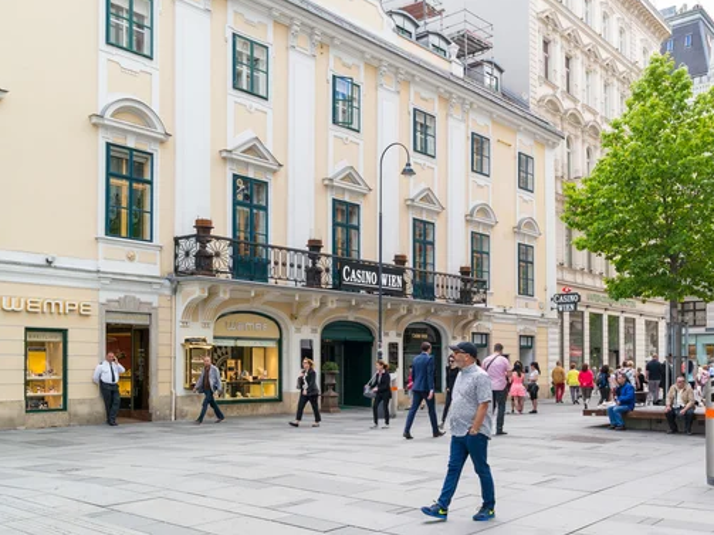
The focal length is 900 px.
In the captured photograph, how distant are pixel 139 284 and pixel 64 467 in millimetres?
8828

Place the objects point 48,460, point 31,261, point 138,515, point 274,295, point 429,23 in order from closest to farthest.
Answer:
point 138,515
point 48,460
point 31,261
point 274,295
point 429,23

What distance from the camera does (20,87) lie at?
18.5 meters

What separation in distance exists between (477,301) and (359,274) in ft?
23.4

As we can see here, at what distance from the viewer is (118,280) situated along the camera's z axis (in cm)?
2018

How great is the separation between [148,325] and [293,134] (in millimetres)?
7107

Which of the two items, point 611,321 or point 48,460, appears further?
point 611,321

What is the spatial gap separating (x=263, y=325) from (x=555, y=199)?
19.5 metres

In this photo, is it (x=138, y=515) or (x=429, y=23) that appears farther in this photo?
(x=429, y=23)

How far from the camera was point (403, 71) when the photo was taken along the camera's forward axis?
29120 mm

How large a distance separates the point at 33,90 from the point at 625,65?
35.9 meters

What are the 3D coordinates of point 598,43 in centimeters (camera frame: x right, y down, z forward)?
(1182, -1099, 4404)

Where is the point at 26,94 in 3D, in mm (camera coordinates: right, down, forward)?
(-6774, -3547, 18573)

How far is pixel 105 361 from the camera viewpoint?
19507mm

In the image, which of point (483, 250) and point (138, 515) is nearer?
point (138, 515)

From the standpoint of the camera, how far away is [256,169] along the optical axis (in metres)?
23.8

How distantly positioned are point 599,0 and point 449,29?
905 cm

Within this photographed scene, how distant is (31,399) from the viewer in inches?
729

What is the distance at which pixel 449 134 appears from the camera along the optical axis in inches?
1235

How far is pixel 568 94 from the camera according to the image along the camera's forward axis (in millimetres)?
41113

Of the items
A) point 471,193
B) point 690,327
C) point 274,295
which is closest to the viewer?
point 274,295

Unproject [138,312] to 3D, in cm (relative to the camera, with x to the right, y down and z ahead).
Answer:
(-499, 104, 2070)

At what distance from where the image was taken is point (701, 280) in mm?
28049
